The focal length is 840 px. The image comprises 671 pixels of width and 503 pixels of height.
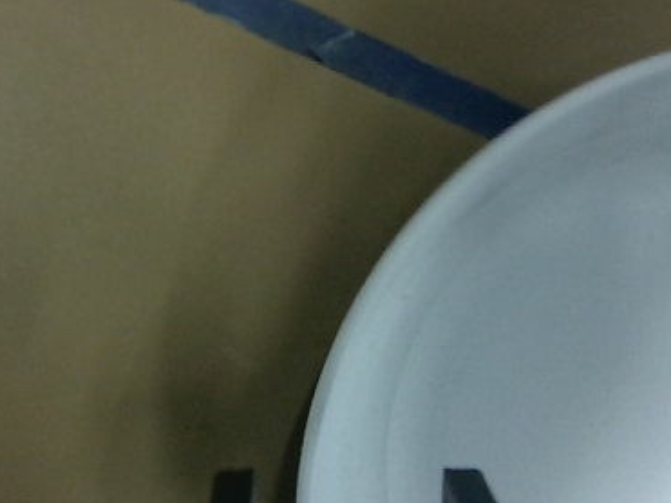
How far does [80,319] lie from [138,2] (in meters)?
0.068

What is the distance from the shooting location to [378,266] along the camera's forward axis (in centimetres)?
17.9

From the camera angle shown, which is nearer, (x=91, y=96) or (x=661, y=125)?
(x=91, y=96)

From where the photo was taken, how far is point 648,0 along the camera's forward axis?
0.655 ft

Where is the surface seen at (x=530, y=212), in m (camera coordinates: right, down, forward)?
(0.045, -0.009, 0.196)

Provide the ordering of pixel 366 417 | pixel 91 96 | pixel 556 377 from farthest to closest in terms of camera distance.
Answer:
pixel 556 377
pixel 366 417
pixel 91 96

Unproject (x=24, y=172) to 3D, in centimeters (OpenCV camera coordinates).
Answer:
(-6.3, -1.6, 16.7)

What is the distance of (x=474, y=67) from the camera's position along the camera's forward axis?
0.626ft

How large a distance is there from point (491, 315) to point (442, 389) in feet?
0.069

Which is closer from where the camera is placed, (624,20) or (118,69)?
(118,69)

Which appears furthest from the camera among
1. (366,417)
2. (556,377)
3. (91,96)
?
(556,377)

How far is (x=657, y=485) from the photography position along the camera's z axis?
0.232 meters

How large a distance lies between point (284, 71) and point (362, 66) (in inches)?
0.69

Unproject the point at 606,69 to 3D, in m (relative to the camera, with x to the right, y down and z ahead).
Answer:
(0.064, -0.043, 0.201)

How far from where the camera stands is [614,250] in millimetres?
210

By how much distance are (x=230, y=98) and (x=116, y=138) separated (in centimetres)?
2.5

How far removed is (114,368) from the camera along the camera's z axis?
0.598ft

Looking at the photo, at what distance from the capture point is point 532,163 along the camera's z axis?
0.609ft

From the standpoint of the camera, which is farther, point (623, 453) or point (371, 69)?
point (623, 453)

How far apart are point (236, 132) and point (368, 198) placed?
0.111ft

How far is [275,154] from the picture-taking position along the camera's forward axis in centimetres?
18.2

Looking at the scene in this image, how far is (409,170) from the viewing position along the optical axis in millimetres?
192

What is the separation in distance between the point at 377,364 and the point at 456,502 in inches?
1.79
